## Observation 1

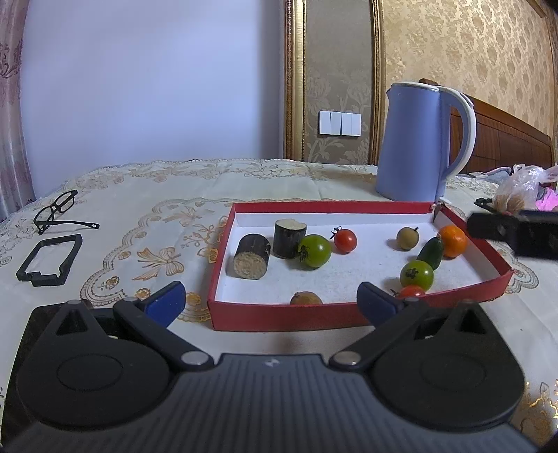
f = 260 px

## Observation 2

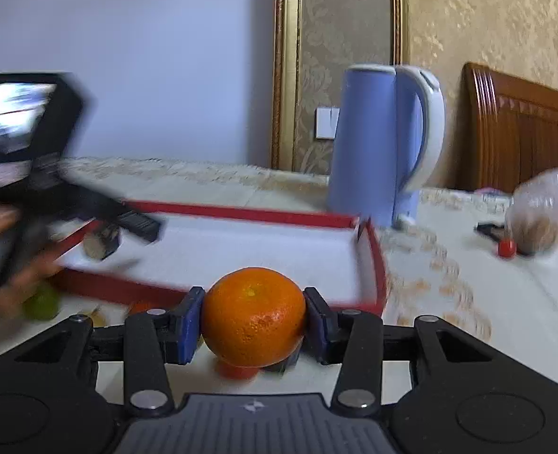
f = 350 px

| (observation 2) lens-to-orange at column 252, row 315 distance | 113 millimeters |
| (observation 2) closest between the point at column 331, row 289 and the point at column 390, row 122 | the point at column 331, row 289 |
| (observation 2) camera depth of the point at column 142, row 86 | 1054 millimeters |
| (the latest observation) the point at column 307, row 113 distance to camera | 1016 millimeters |
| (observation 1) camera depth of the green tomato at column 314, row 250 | 258 millimeters |
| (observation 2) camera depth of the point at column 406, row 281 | 361 millimeters |
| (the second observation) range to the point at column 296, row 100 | 1001 millimeters |
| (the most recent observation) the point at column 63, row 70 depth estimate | 1008 millimeters |
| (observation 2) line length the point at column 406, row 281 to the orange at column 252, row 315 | 289 millimeters |
